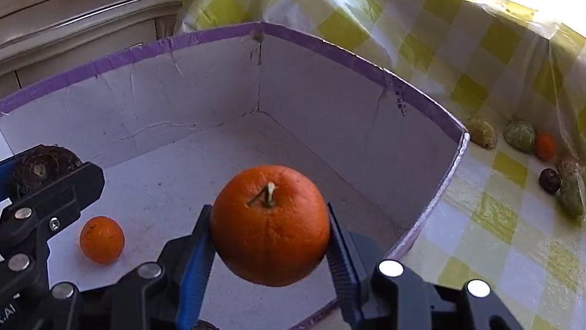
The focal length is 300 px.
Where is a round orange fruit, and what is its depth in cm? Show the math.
Location: (268, 217)
Endpoints: (210, 226), (329, 226)
Size in the image = 329 - 210 = 119 px
Actual size ≈ 4.0 cm
Distance from the camera = focal length × actual size / size in the image = 300 × 4.0 / 119 = 10.1 cm
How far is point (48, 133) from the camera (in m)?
0.235
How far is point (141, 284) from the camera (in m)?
0.070
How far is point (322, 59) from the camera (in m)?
0.280
